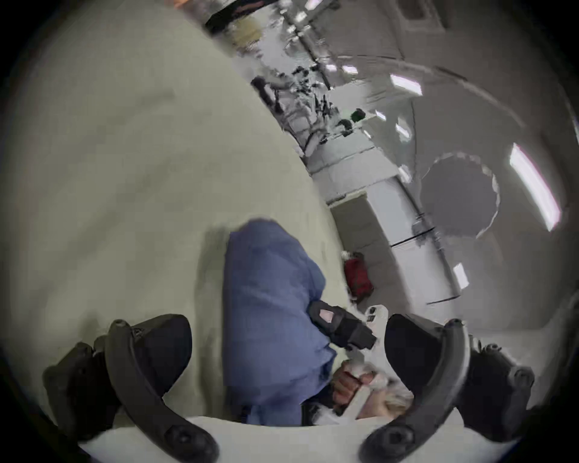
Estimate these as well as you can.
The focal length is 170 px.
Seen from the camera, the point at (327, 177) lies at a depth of 342 cm.
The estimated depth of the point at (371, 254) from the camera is 112 cm.
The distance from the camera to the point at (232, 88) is 40 cm.
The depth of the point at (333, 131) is 224 cm.
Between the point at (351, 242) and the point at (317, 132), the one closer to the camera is the point at (351, 242).
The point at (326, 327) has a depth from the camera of 21 cm.
